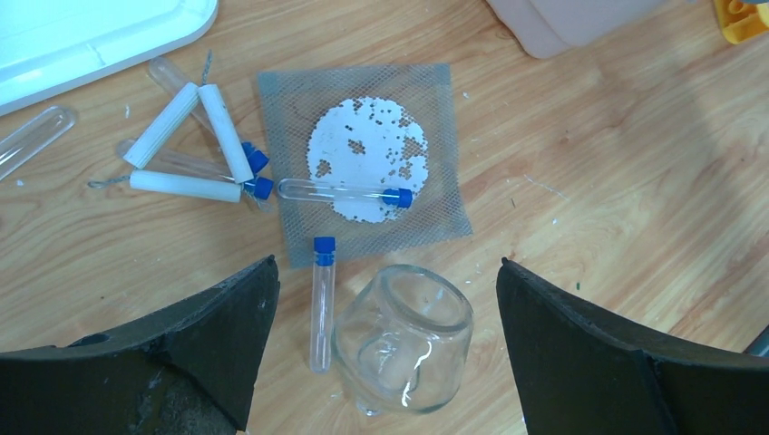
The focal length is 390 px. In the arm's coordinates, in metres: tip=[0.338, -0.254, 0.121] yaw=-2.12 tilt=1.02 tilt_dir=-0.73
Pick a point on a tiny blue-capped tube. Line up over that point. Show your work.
Tiny blue-capped tube: at (324, 267)
Spot straight below the gripper: (339, 263)
Error right in the image ~ -0.011 m
Error up in the image ~ -0.002 m
Image right, in the arm's axes = (cos(yaw), sin(yaw)) = (cos(-2.12), sin(-2.12)) = (-0.522, -0.853)
Image up, in the arm's axes = (-sin(yaw), cos(yaw)) = (0.853, -0.522)
Move = error right * image right + error up * image up = -0.011 * (-0.522, -0.853) + (-0.002) * (0.853, -0.522) = (0.004, 0.010) m
New position = tip + move = (0.338, -0.254) + (0.004, 0.010) = (0.342, -0.244) m
Length of the move = sqrt(0.004**2 + 0.010**2) = 0.011 m
Lined up already (within 0.02 m)? 0.011 < 0.02, so yes
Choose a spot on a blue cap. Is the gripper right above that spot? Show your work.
Blue cap: at (404, 194)
Spot straight below the gripper: (339, 263)
Error right in the image ~ 0.040 m
Error up in the image ~ 0.046 m
Image right, in the arm's axes = (cos(yaw), sin(yaw)) = (cos(-2.12), sin(-2.12)) = (-0.522, -0.853)
Image up, in the arm's axes = (-sin(yaw), cos(yaw)) = (0.853, -0.522)
Move = error right * image right + error up * image up = 0.040 * (-0.522, -0.853) + 0.046 * (0.853, -0.522) = (0.018, -0.058) m
New position = tip + move = (0.338, -0.254) + (0.018, -0.058) = (0.356, -0.312) m
Length of the move = sqrt(0.018**2 + (-0.058)**2) = 0.061 m
Lined up (within 0.02 m)? 0.061 >= 0.02, so no
